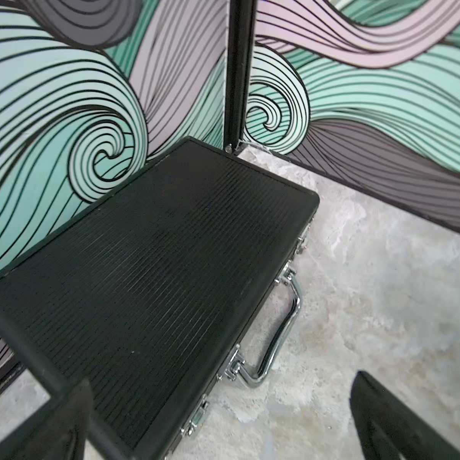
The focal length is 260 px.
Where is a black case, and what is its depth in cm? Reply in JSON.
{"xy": [130, 301], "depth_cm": 22.1}
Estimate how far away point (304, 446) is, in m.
0.217
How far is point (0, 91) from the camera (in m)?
0.188
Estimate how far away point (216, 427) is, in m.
0.222
